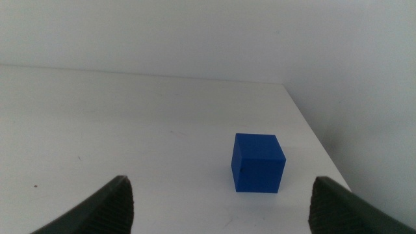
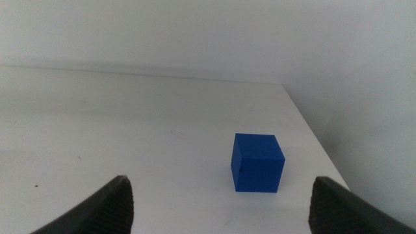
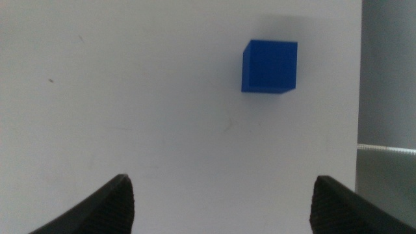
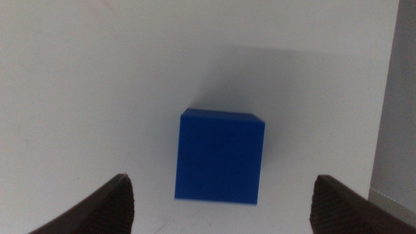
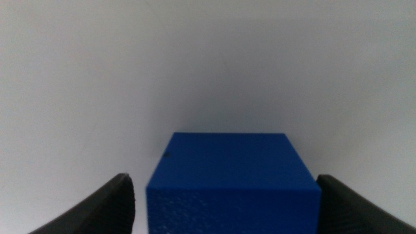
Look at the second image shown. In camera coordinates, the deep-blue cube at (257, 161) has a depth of 322 mm.
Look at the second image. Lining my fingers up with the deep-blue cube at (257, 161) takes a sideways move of 49 mm right.
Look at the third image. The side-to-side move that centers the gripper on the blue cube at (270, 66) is 57 mm right.
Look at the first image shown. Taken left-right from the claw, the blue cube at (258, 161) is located 49 mm right.
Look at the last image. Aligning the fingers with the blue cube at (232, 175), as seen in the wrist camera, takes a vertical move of 23 mm up.
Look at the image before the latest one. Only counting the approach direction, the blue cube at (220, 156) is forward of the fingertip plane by 49 mm.
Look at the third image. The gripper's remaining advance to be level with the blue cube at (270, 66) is 199 mm.
